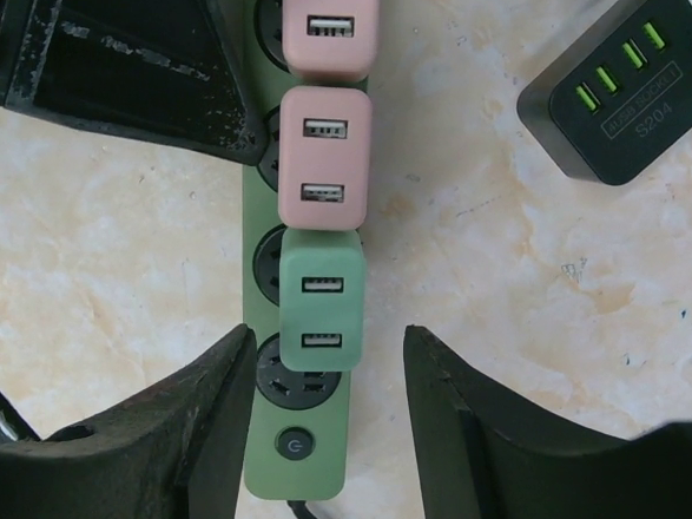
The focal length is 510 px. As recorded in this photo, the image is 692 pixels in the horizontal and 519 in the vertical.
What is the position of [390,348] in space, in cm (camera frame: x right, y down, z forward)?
(2.1, 4.3, 24.4)

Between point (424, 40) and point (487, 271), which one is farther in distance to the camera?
point (487, 271)

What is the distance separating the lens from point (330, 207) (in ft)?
0.485

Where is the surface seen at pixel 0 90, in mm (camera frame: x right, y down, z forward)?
(-80, -39, 118)

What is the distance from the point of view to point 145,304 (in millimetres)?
235

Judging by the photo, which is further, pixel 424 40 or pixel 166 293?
pixel 166 293

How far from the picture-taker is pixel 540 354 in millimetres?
248

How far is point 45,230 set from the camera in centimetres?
22.4

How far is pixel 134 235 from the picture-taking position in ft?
0.740

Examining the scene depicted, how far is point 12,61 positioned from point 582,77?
0.587 feet

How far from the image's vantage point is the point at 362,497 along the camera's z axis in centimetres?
26.7

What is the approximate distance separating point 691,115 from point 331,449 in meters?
0.197

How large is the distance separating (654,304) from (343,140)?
188mm

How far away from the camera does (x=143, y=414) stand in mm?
82

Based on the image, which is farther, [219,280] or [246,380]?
[219,280]

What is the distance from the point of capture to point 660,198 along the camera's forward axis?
9.02 inches

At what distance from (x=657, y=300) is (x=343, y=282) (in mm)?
175

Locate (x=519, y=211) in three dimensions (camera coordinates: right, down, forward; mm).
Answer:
(78, -21, 229)

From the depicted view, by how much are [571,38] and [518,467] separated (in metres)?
0.205

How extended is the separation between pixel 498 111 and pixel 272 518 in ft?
0.758

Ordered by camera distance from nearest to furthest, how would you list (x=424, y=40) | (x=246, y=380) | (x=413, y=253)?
(x=246, y=380) < (x=424, y=40) < (x=413, y=253)

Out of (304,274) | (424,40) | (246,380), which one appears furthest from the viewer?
(424,40)

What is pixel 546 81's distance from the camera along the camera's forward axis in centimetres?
19.7
